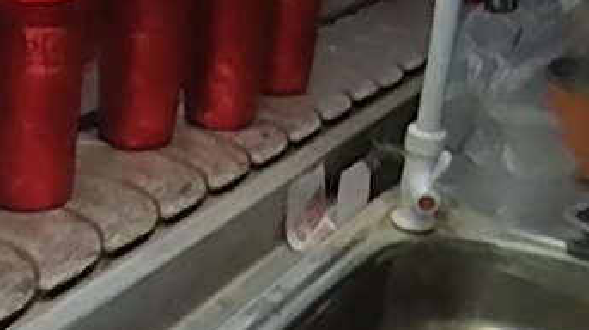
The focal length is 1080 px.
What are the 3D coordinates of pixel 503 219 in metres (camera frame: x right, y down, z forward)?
(0.191, 0.049, 0.995)

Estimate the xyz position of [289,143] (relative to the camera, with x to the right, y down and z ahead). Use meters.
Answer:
(-0.005, -0.021, 1.057)

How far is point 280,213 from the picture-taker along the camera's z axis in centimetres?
96.8

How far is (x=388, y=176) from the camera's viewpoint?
1.017 metres

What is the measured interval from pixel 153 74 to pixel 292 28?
0.658 feet

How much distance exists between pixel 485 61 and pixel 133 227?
17.93 inches

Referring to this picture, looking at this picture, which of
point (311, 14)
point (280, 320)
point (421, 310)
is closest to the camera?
point (280, 320)

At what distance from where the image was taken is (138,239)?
83.8 cm

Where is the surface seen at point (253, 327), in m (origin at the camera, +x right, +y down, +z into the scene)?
(-0.030, 0.117, 0.781)

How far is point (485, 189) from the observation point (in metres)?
1.013

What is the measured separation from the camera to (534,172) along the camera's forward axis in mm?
998

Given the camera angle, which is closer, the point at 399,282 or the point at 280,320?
the point at 280,320

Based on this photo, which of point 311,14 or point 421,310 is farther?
point 311,14

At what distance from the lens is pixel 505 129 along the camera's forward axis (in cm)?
99.4

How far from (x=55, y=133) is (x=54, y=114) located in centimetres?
2.1

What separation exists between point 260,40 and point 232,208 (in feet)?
0.975

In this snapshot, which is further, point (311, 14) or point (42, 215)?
point (311, 14)

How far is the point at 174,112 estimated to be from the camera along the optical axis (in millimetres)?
1049

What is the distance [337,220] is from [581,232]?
0.217 metres

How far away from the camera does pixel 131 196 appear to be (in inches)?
36.10

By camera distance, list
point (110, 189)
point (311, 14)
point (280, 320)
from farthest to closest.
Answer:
point (311, 14), point (110, 189), point (280, 320)

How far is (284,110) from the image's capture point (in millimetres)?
1130

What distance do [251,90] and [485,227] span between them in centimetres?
28.7
